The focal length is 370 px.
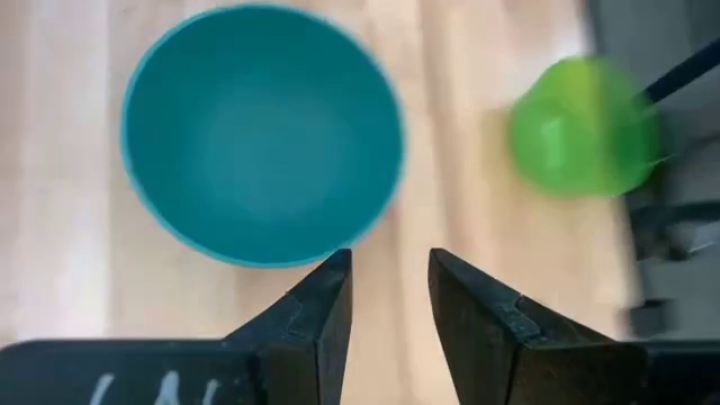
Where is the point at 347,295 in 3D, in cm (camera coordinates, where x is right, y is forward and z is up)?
(-0.4, 8.8, -2.1)

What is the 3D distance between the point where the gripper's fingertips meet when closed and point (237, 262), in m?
0.10

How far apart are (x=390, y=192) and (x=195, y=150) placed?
0.13 meters

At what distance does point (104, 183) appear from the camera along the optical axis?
23.2 centimetres

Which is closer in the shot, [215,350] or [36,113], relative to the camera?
[215,350]

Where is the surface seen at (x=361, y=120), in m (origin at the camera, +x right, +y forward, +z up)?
(-0.001, 0.246, 0.057)

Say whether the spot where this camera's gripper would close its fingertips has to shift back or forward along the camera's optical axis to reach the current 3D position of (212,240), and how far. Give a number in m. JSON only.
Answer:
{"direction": "forward", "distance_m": 0.086}

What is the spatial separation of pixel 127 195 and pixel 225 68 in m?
0.10

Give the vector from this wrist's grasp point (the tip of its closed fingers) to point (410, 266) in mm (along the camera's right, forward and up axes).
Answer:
(25, 167, -26)

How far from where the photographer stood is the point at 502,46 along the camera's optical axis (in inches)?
13.16

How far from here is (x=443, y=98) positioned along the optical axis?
30.9cm

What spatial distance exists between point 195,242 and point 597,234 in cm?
33.2

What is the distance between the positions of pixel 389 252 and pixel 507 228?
0.11 meters

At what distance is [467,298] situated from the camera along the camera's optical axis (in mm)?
78

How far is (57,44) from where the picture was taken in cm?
23.9

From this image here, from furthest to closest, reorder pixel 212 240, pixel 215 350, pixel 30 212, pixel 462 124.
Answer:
pixel 462 124 → pixel 30 212 → pixel 212 240 → pixel 215 350

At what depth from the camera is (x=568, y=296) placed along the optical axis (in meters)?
0.31

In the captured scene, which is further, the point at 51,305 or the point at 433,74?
the point at 433,74

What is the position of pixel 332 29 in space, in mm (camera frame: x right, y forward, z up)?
(-19, 218, 106)

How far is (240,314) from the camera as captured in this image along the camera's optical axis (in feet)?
0.79

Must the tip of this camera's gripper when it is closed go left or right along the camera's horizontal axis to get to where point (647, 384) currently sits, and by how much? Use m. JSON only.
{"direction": "right", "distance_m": 0.019}

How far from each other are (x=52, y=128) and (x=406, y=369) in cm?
28.6

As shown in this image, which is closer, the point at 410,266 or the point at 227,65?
the point at 227,65

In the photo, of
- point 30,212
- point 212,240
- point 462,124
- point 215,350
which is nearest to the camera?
point 215,350

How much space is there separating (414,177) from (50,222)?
0.24 meters

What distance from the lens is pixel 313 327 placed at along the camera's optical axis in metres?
0.06

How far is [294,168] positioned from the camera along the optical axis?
0.26 meters
